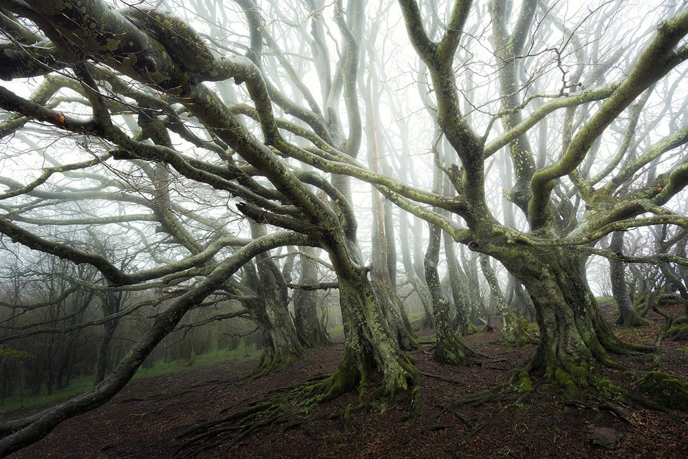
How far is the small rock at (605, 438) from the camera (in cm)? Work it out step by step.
Opposite edges: (588, 430), (620, 439)
Actual size ≈ 31.4 cm
Size in pixels = √((620 − 588)² + (439 − 430)²) = 33 px
Focal length ≈ 280 px
Distance = focal length × actual size ÷ size in pixels = 280 × 31.4 ÷ 33 = 266.4 cm
